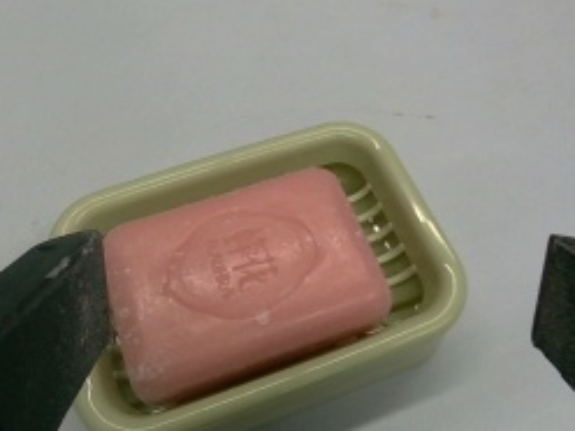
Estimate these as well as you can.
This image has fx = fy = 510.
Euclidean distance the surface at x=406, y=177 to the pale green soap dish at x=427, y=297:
4.2cm
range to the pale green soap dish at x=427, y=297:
15.9cm
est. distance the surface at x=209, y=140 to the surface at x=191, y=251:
8.7cm
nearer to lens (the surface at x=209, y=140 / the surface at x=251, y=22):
the surface at x=209, y=140
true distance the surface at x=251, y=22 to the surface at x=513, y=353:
19.2cm
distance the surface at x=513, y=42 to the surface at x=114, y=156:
19.9cm
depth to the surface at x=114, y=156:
21.3cm
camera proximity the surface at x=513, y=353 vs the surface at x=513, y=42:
the surface at x=513, y=353
